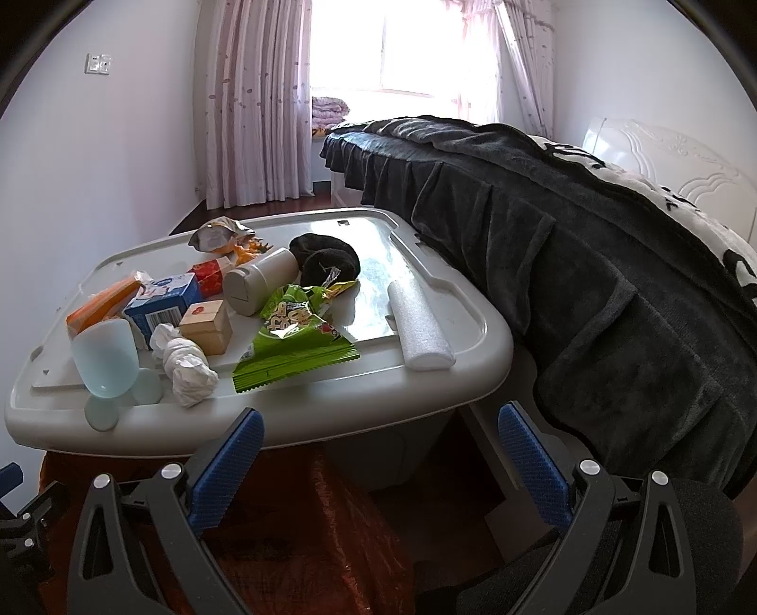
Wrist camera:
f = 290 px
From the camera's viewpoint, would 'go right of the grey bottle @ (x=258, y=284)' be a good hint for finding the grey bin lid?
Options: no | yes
yes
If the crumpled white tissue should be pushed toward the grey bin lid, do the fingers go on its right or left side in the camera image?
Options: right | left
left
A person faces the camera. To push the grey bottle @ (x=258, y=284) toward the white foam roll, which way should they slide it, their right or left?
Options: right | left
left
